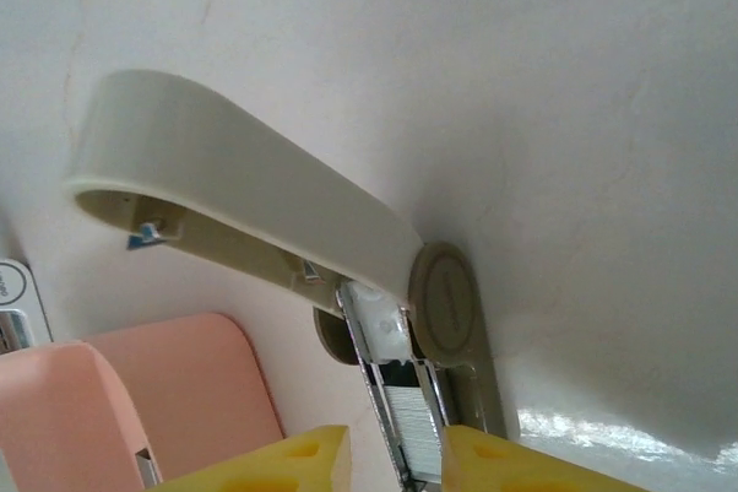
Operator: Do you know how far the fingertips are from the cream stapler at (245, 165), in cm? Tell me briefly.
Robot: Straight-line range from the fingertips to the cream stapler at (245, 165): 6 cm.
